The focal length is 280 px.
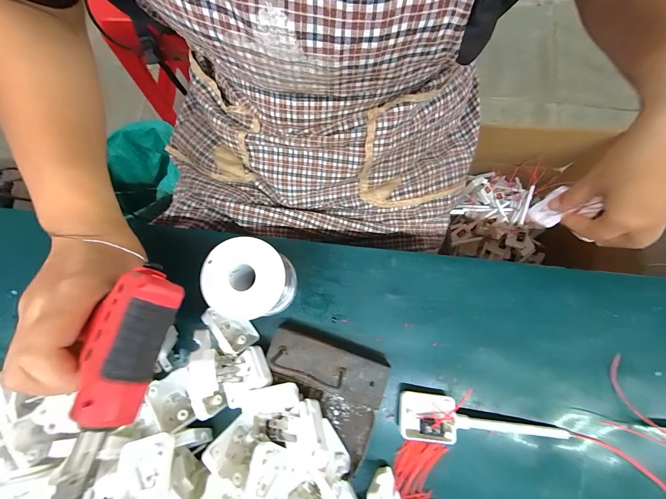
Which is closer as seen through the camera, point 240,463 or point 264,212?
point 240,463

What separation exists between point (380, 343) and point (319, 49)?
0.25 meters

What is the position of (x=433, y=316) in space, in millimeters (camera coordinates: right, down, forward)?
(101, 67, 284)

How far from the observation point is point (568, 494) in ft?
0.83

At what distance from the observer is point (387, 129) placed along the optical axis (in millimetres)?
297

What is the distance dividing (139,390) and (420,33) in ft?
0.90

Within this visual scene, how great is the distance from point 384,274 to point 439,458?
0.17 metres

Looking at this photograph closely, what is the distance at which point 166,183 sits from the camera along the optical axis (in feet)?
1.96

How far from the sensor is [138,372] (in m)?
0.16

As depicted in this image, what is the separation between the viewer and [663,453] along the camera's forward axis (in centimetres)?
26.1

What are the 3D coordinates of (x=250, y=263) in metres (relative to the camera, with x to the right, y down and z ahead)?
(-0.067, 0.011, 0.230)

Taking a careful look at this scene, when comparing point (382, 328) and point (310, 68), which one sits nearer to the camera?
point (310, 68)

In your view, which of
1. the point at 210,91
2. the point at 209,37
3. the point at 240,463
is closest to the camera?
the point at 209,37

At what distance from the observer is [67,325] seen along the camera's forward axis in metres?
0.18

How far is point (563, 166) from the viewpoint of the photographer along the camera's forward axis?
714 millimetres

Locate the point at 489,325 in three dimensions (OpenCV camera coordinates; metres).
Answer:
(0.156, 0.076, 0.284)

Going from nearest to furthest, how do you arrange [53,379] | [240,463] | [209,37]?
[53,379] < [209,37] < [240,463]

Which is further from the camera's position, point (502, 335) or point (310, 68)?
point (502, 335)

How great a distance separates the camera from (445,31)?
0.619 feet

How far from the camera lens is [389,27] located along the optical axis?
0.17 metres

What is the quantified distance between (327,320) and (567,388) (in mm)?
238

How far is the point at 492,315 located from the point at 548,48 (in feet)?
4.82

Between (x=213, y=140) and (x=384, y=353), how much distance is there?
1.100ft
